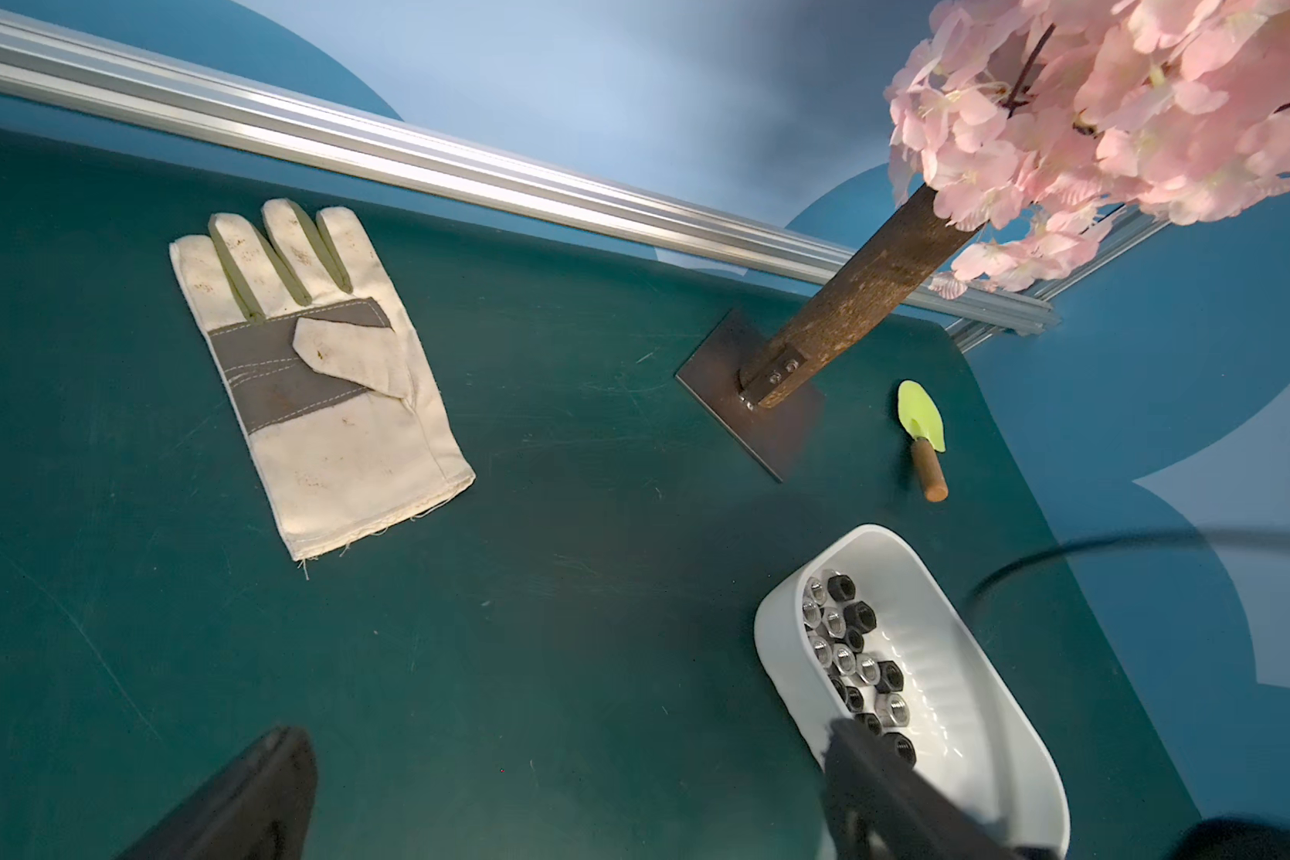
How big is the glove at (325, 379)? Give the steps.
Actual size ≈ 22.2 cm
Opposite edges: (268, 239), (386, 527)
Size in pixels = √((386 − 268)² + (527 − 239)²) = 311 px
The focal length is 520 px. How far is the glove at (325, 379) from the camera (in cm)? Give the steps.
Depth = focal length × actual size ÷ size in pixels = 520 × 22.2 ÷ 311 = 37.1 cm
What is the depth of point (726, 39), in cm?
38.3
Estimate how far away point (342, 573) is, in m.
0.318
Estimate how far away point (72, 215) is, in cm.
34.8
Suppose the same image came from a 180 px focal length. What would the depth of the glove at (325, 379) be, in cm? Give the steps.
Depth = focal length × actual size ÷ size in pixels = 180 × 22.2 ÷ 311 = 12.8 cm
